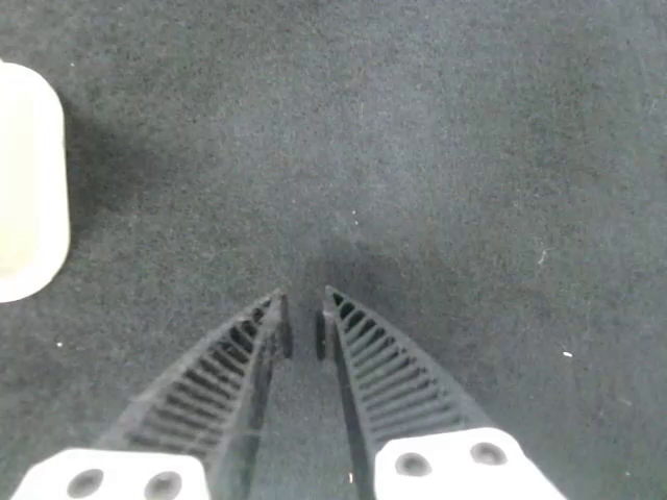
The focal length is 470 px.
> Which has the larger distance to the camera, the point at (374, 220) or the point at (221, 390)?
The point at (374, 220)
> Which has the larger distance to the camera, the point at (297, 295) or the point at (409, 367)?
The point at (297, 295)
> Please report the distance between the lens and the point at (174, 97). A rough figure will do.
147 mm
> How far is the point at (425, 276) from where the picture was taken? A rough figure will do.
147 mm
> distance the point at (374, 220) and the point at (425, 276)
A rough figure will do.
24 mm
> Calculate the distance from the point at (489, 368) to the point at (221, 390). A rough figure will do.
87 mm
